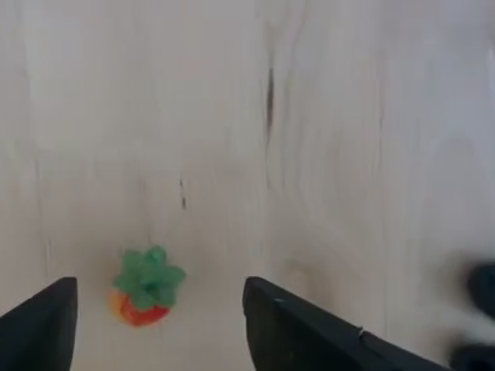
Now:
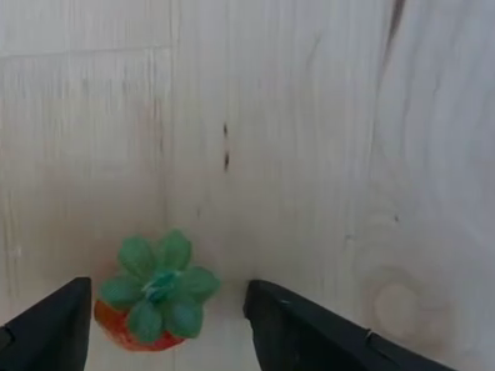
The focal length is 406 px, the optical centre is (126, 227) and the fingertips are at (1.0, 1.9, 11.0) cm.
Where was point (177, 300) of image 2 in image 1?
[159, 286]
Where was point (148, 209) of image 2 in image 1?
[137, 232]
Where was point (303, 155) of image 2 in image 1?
[229, 197]
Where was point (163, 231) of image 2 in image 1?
[148, 246]
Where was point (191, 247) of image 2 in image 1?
[166, 254]
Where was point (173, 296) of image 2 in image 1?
[157, 284]
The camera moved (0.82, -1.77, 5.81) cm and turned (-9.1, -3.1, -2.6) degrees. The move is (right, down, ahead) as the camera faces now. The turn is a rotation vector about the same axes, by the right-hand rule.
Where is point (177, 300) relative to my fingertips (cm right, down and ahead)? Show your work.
Same point in image 1: (159, 286)
Lens distortion: small
Without the rotation = (159, 286) rotated by (9.1, 3.1, 2.6) degrees = (180, 223)
Disparity in y = 223 − 300 = -77 px
Pixels from centre = 223 − 227 = -4 px
Depth = (focal length × move down − pixels from centre × move ahead) ÷ disparity = (406 × (-1.77) − (-4) × 5.81) ÷ (-77) = (-718.62 − (-23.24)) ÷ (-77) = -695.38 ÷ (-77) = 9.0 cm
Right of the camera = (x − centre x) × depth ÷ focal length = (177 − 126) × 9.0 ÷ 406 = 1.1 cm
Down from the camera = (y − centre y) × depth ÷ focal length = (300 − 227) × 9.0 ÷ 406 = 1.6 cm
Offset = (right, down, depth) − fingertips = (1.1, 1.6, 9.0) − (1.0, 1.9, 11.0) = (0.1, -0.3, -2.0) cm
Would the fingertips close on that exact spot? yes
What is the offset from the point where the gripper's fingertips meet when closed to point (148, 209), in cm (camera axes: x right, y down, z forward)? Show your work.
Same point in image 1: (137, 232)
Lens distortion: small
Without the rotation = (137, 232) rotated by (9.1, 3.1, 2.6) degrees = (161, 168)
Disparity in y = 168 − 209 = -41 px
Pixels from centre = 168 − 227 = -59 px
Depth = (focal length × move down − pixels from centre × move ahead) ÷ disparity = (406 × (-1.77) − (-59) × 5.81) ÷ (-41) = (-718.62 − (-342.79)) ÷ (-41) = -375.83 ÷ (-41) = 9.2 cm
Right of the camera = (x − centre x) × depth ÷ focal length = (148 − 126) × 9.2 ÷ 406 = 0.5 cm
Down from the camera = (y − centre y) × depth ÷ focal length = (209 − 227) × 9.2 ÷ 406 = -0.4 cm
Offset = (right, down, depth) − fingertips = (0.5, -0.4, 9.2) − (1.0, 1.9, 11.0) = (-0.5, -2.3, -1.8) cm
Would the fingertips close on that exact spot? no
